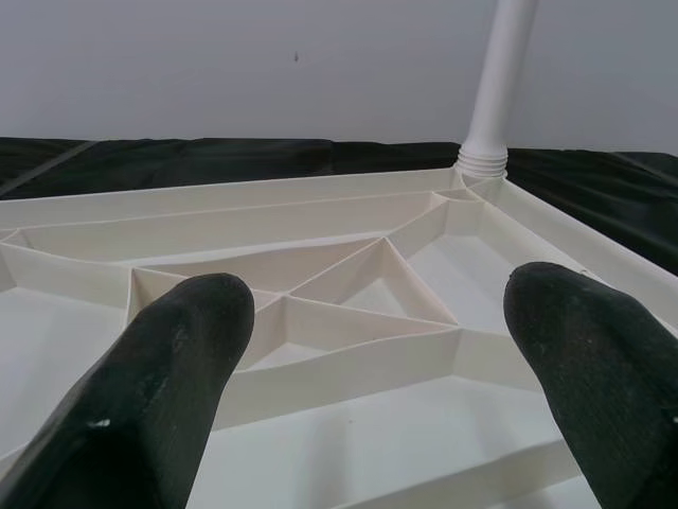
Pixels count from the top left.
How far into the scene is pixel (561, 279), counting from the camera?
It's roughly 8.6 cm from the lens.

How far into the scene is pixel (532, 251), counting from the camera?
It's roughly 31.9 cm from the lens.

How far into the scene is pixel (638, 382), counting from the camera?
It's roughly 6.2 cm from the lens.

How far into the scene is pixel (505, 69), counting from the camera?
It's roughly 36.8 cm from the lens.

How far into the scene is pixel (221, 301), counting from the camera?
It's roughly 8.8 cm from the lens.

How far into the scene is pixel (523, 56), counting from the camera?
It's roughly 36.8 cm from the lens.

